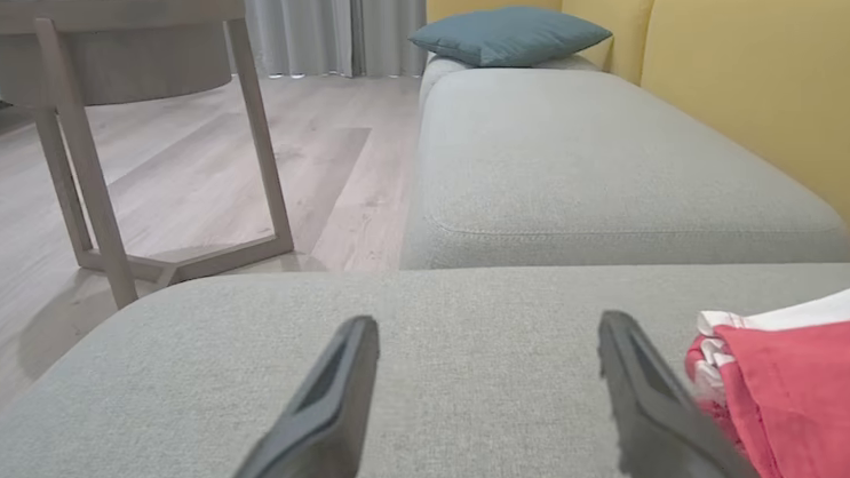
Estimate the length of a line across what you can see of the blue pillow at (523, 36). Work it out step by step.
Real size ≈ 64.1 cm
Edges: (410, 36), (609, 36)
Size in pixels = 609 − 410 = 199 px
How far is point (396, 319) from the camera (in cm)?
39.9
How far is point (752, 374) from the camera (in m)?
0.230
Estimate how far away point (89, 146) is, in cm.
82.4
